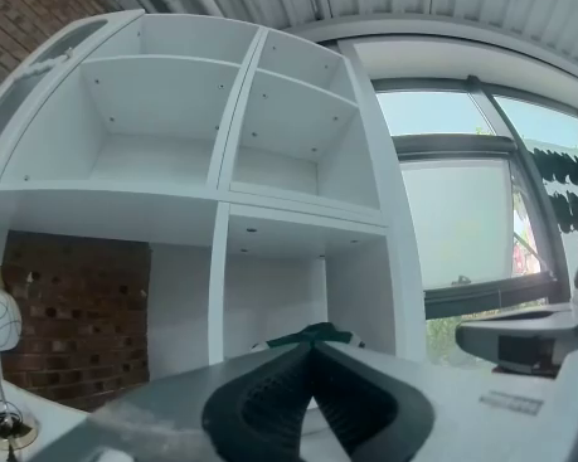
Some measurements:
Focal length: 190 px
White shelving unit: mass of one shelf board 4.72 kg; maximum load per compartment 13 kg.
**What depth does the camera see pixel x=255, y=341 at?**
0.386 metres.

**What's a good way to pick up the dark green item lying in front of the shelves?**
It looks like soft fabric, so pinch a raised fold gently and lift it straight up.

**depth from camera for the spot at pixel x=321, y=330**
0.298 metres.

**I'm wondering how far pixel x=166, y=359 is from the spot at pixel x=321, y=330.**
0.785 metres.

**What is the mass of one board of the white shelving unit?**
4.72 kg

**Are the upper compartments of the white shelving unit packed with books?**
No, the upper compartments look empty.

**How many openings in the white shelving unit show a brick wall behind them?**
Just one.

